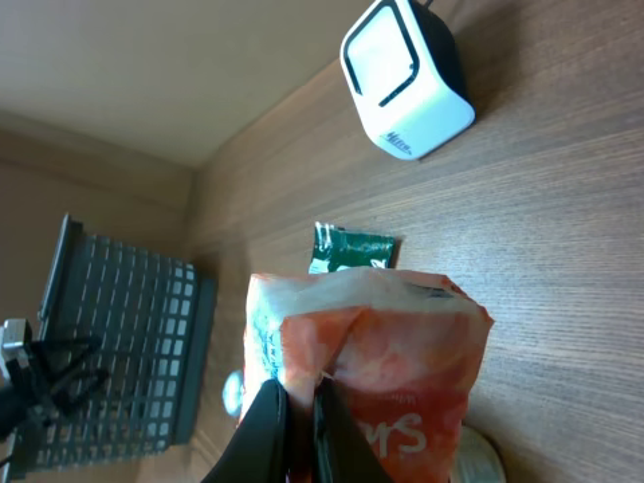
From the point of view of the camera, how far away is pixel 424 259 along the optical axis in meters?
0.399

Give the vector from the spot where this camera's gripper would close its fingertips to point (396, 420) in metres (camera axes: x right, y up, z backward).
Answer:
(0.022, -0.007, -0.007)

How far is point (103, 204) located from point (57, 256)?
395 mm

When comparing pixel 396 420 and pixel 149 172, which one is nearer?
pixel 396 420

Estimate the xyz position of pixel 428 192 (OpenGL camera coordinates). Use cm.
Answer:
(9.9, 4.6, -41.3)

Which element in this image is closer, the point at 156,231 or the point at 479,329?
the point at 479,329

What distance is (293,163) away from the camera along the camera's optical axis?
0.661 metres

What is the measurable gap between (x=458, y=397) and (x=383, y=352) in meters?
0.024

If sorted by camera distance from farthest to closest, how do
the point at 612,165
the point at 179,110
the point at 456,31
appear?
1. the point at 179,110
2. the point at 456,31
3. the point at 612,165

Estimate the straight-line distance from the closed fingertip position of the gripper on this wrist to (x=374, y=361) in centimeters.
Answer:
1.9

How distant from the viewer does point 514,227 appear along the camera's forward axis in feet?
1.088

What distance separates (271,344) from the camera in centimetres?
9.6

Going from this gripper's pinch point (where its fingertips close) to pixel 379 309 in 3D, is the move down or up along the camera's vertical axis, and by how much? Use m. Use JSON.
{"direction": "up", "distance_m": 0.020}

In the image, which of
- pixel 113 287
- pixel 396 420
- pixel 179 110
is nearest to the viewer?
pixel 396 420

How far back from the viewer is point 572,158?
30.7cm

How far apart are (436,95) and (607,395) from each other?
0.242 metres

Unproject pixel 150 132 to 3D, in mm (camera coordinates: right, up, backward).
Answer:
(-375, 239, -933)

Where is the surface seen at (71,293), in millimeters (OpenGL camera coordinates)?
(-396, -82, -666)

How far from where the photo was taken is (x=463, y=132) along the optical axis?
393 mm

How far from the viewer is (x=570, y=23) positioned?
0.330 metres

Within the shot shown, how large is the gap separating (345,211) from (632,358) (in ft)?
1.057

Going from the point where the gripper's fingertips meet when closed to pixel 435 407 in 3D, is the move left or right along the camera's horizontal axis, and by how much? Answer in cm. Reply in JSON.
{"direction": "right", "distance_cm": 3.2}

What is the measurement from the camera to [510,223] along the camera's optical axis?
33.5 centimetres

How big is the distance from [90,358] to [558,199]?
63.9cm

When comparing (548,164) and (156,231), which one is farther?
(156,231)

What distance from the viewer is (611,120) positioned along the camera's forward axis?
29.1 centimetres

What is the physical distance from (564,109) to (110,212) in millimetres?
985
